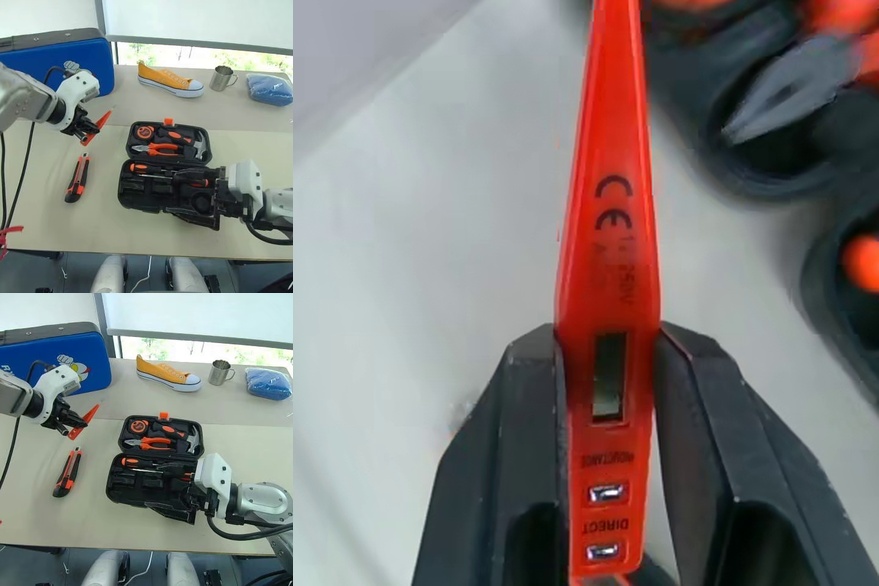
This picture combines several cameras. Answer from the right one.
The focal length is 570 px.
<question>Estimate depth: the tester screwdriver located at x=606, y=254. Tell me briefly.</question>
<answer>8.8 cm from the camera.</answer>
<question>Which of these is closer to the viewer: pixel x=419, y=83 or pixel x=624, y=423? Tell me briefly.</question>
<answer>Should be pixel x=624, y=423.</answer>
<question>Say the depth of pixel x=873, y=173. Answer in a sentence.</question>
<answer>It's roughly 19.5 cm from the lens.</answer>
<question>How much distance separates the camera from pixel x=694, y=67? Answer in a sentence.</question>
<answer>That's 20.2 cm.</answer>
<question>So how far away from us is pixel x=662, y=337 in this picture? Tell me briefly.</question>
<answer>Depth: 9.4 cm.</answer>
